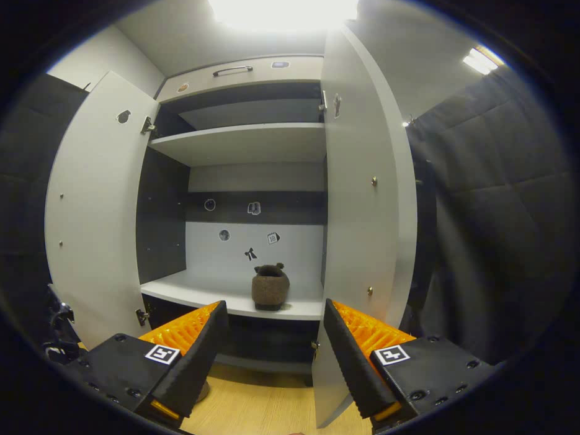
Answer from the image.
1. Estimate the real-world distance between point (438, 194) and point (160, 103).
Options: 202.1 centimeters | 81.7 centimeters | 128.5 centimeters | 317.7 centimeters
128.5 centimeters
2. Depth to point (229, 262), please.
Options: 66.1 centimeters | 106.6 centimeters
66.1 centimeters
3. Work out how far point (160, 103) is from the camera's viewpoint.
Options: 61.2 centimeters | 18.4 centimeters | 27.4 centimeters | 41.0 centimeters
41.0 centimeters
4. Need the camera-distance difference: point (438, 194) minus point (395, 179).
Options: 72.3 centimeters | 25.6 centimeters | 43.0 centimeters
72.3 centimeters
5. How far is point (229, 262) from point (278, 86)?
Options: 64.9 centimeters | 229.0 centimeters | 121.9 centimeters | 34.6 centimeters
64.9 centimeters
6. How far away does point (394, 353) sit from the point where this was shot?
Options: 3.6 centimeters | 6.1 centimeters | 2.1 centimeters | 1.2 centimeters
6.1 centimeters
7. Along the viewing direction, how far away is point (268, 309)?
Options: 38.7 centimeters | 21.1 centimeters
38.7 centimeters
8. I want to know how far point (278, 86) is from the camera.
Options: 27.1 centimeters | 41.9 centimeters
41.9 centimeters
